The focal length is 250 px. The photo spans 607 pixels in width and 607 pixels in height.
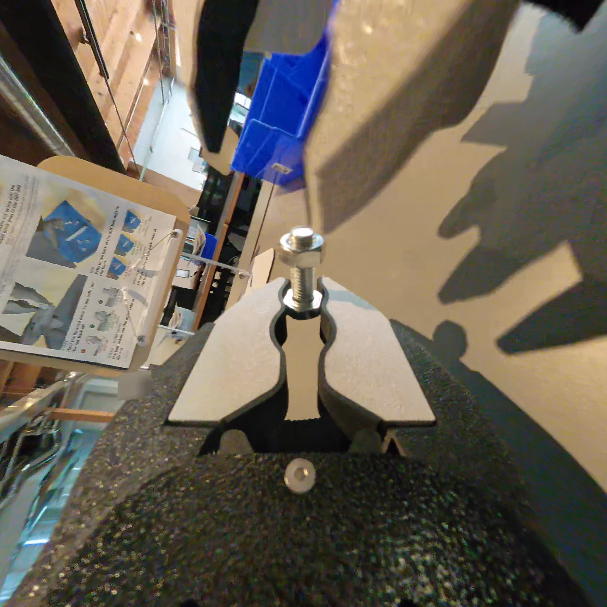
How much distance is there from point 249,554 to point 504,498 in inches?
1.90

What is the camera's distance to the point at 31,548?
184.09 inches

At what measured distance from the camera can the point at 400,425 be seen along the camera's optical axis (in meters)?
0.062

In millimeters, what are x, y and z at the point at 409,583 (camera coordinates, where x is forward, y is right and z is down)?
(37, 16, 41)

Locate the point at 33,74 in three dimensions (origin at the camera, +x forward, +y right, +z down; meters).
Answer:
(2.700, -2.858, -2.429)

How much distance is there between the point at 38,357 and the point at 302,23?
1.818 ft

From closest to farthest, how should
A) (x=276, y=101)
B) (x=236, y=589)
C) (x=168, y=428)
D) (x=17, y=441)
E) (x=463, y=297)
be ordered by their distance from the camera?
1. (x=236, y=589)
2. (x=168, y=428)
3. (x=463, y=297)
4. (x=276, y=101)
5. (x=17, y=441)

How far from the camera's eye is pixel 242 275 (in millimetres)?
504

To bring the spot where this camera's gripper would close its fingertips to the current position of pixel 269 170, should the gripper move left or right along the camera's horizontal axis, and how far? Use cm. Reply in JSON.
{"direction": "left", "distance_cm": 5.9}

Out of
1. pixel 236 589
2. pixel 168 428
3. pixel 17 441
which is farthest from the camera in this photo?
pixel 17 441

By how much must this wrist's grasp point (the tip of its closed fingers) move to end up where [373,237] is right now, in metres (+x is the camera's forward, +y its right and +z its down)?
(0.056, 0.055, -0.040)

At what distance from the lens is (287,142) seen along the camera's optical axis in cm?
30.8

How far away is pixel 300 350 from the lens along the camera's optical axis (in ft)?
0.825

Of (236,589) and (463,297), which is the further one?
(463,297)

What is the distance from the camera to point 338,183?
62 mm

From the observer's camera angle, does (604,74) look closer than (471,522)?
No

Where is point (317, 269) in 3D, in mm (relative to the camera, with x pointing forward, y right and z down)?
(270, 15, -36)

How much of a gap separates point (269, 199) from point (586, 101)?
1.847ft

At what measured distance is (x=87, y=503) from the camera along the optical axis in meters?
0.048

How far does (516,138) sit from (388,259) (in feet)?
0.276

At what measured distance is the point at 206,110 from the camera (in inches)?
3.32

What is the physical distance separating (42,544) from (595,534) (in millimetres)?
8170

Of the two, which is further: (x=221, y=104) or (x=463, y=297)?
(x=463, y=297)

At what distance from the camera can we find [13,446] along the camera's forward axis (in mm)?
4467

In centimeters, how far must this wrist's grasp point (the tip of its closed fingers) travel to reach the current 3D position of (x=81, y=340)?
46.7

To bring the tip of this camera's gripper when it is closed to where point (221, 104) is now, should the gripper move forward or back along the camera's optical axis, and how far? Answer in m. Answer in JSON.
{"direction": "back", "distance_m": 0.057}

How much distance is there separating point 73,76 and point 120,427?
14.364 feet
